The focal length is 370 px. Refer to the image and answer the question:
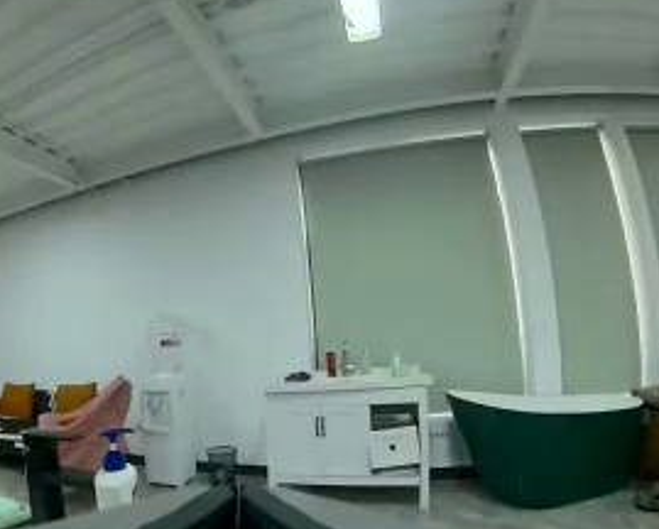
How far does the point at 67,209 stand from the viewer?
4.100 metres

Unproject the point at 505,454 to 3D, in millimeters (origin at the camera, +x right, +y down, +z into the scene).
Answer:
(1312, 1301, 2416)

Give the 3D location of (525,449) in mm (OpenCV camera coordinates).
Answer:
(1414, 1228, 2340)

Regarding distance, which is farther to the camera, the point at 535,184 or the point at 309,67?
the point at 535,184

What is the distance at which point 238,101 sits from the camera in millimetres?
3111

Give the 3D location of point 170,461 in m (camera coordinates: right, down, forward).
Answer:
(-1.416, 1.831, 2.892)

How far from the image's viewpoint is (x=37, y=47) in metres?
2.098

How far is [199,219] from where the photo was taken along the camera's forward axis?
3.861 m

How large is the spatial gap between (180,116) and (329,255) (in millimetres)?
2113

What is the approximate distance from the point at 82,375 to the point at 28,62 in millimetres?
3409

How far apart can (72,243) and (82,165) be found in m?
1.018

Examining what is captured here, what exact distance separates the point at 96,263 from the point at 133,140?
1.541 meters

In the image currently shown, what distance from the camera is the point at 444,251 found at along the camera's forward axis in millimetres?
3644

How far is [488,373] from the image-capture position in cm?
337.7

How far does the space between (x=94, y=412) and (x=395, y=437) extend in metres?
2.287

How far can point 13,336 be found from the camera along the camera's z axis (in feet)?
12.541

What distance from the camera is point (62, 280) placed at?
3.886 m

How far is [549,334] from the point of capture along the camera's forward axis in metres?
3.216

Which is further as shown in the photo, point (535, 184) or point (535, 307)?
point (535, 184)

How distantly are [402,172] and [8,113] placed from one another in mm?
3980

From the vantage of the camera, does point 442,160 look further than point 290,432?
Yes
